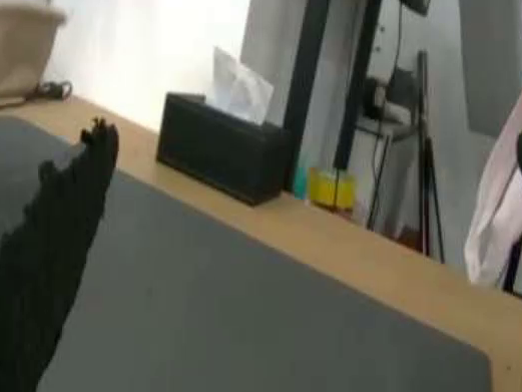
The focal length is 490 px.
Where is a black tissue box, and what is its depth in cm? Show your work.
Position in the image: (233, 154)
Edges: (161, 124), (285, 174)
Size in the image = √((285 - 161)² + (174 - 124)²) = 134 px
True size ≈ 22.8 cm
Depth = focal length · true size / size in the image = 490 · 22.8 / 134 = 83.4 cm
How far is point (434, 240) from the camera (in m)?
2.976
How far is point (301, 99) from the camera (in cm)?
109.6
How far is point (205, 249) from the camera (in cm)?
57.9
